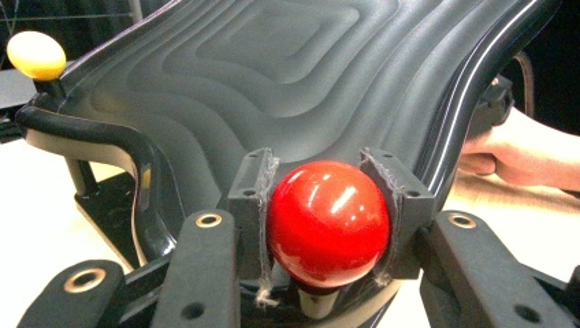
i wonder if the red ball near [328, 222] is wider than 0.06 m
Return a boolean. False
